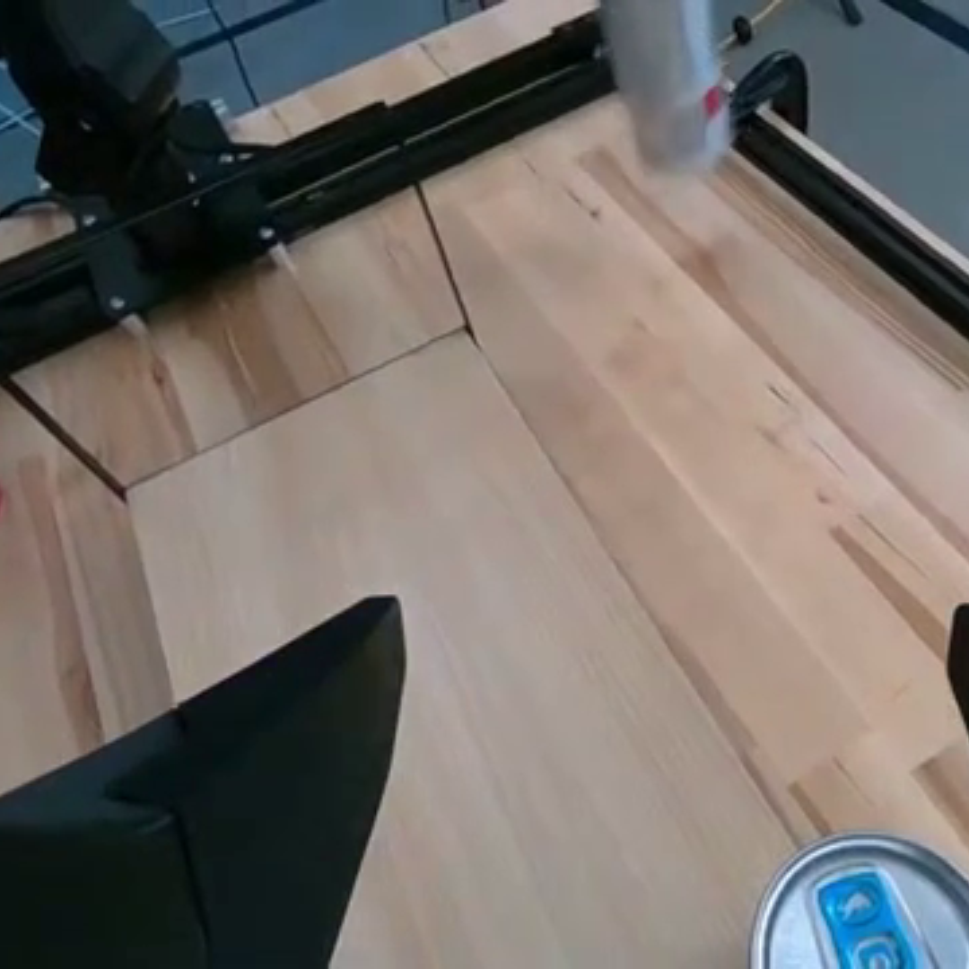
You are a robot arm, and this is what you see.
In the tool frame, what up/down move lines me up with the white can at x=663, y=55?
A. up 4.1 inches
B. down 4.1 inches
A.
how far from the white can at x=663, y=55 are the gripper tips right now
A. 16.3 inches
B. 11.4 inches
A.
